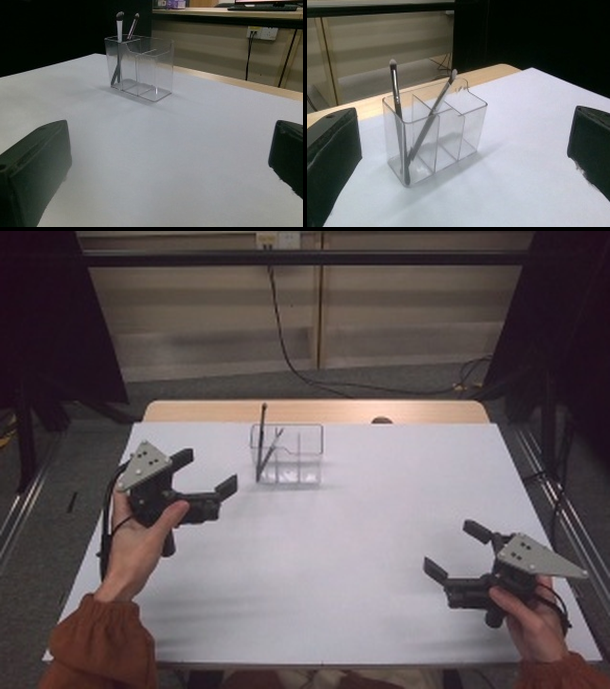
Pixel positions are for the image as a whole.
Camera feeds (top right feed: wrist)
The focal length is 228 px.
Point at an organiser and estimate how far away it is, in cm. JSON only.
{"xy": [437, 130], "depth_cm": 26.2}
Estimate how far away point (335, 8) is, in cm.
89.7
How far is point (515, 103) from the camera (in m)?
0.490
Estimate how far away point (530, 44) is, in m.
1.277
